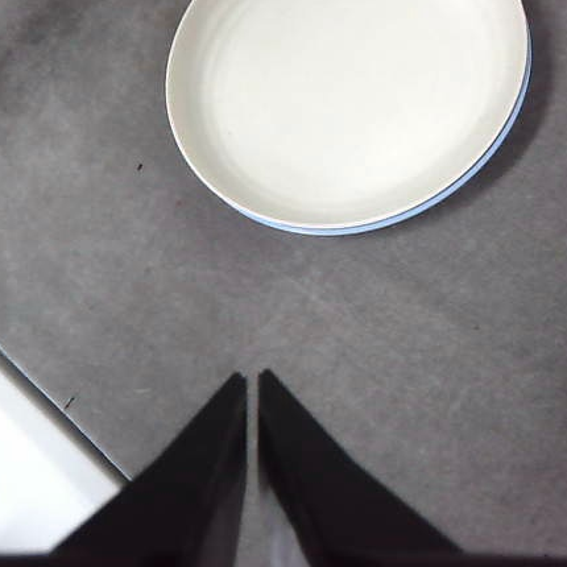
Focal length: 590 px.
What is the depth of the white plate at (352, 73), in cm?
33.0
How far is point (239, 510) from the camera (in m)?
0.109
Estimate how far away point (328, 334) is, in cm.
32.6
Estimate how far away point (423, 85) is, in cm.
34.1
